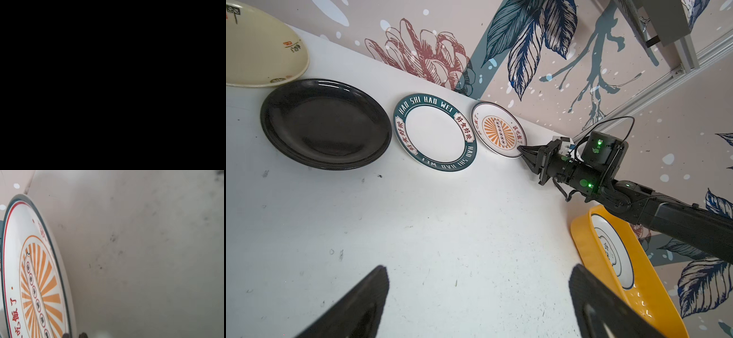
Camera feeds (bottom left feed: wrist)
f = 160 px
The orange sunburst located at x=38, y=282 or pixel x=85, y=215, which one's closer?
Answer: pixel x=85, y=215
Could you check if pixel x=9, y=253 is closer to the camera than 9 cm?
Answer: no
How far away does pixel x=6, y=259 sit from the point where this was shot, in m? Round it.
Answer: approx. 0.18 m
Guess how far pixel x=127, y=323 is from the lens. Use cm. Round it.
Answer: approx. 9 cm
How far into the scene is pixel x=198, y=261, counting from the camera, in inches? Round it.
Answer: approx. 3 in
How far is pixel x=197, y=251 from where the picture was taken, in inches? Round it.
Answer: approx. 3 in
